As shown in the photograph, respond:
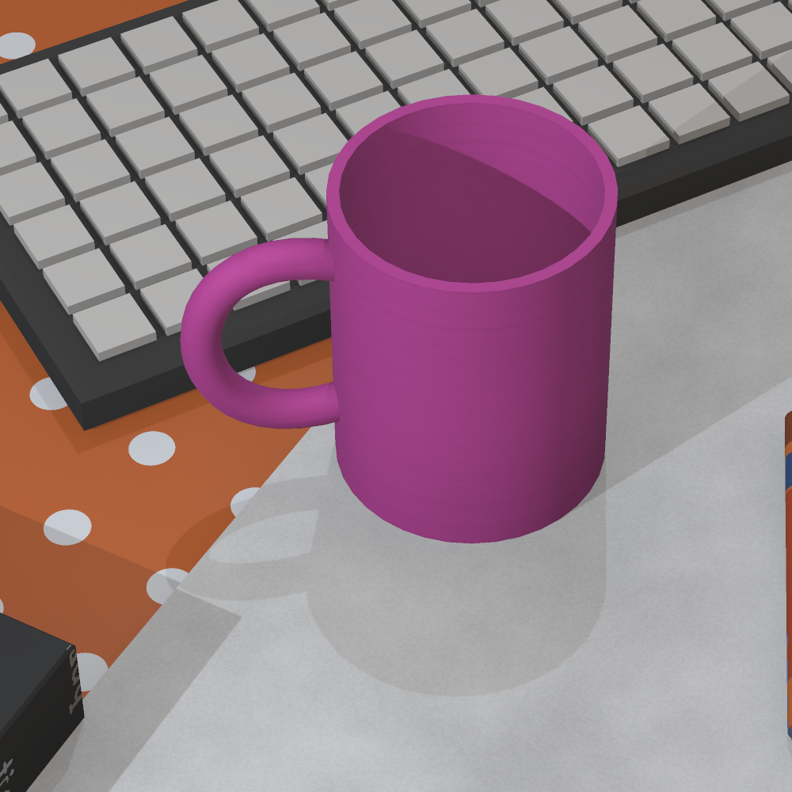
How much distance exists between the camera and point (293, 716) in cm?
77.7

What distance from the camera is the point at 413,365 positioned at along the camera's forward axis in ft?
2.536

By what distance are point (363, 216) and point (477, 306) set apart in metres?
0.060

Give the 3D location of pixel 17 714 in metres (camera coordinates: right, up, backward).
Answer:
(-0.085, -0.071, -0.744)

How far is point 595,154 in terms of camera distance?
2.569ft

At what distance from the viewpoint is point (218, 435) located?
84.3 cm

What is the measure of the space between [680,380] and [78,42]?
0.202m

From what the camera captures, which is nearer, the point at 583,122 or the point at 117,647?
the point at 117,647

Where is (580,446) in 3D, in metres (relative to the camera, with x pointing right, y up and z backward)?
(0.045, -0.012, -0.807)

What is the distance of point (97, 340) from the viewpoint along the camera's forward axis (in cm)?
84.3

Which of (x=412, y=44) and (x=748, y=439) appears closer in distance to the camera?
(x=748, y=439)

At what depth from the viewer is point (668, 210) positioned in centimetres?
89.5

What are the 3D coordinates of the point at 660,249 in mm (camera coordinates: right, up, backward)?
(70, 39, -885)

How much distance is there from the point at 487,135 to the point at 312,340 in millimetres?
87

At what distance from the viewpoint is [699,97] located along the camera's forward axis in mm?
905

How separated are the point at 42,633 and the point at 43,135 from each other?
18.6 cm

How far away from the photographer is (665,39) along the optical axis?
3.035ft

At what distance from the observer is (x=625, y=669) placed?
30.93 inches

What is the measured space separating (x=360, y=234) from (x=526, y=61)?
5.24 inches

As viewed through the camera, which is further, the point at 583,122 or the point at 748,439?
the point at 583,122

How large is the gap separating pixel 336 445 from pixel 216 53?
14.3 cm
